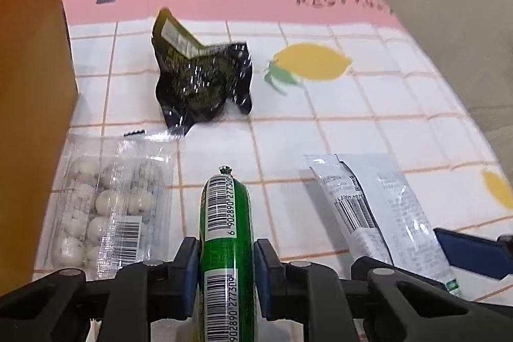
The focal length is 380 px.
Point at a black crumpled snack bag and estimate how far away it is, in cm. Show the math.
Location: (204, 77)
Opposite edges: (160, 72), (251, 65)
Size in the image = √((251 − 160)² + (72 − 65)²) = 91 px
Physical size ≈ 5.9 cm
Distance = focal length × physical size ÷ size in the image = 380 × 5.9 ÷ 91 = 24.6 cm
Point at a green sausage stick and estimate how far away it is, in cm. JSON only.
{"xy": [227, 225], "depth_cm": 14.5}
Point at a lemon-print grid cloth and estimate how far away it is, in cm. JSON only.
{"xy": [382, 118], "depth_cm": 27.1}
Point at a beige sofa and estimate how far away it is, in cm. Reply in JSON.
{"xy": [459, 21], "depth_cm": 41.1}
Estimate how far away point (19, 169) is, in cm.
15.3
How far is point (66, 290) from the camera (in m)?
0.082
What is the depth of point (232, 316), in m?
0.124
